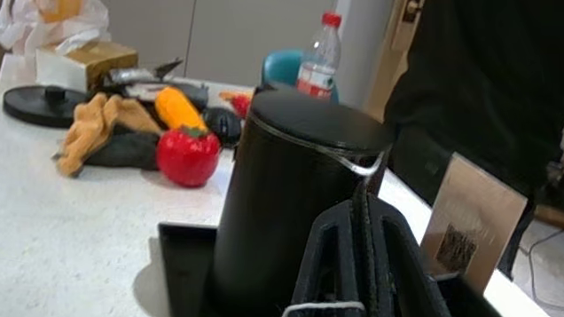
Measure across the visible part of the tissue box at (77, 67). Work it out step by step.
Physical span ≈ 13.7 cm
Opposite edges: (36, 67), (128, 67)
Span in pixels = 128 − 36 = 92 px
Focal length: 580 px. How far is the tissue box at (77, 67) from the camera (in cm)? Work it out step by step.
Distance from the camera = focal length × physical span / span in pixels = 580 × 13.7 / 92 = 86.4 cm
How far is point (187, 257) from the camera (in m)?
0.557
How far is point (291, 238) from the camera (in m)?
0.427
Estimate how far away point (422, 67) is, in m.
1.009
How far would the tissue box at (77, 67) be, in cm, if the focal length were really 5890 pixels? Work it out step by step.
Distance from the camera = focal length × physical span / span in pixels = 5890 × 13.7 / 92 = 877.1 cm
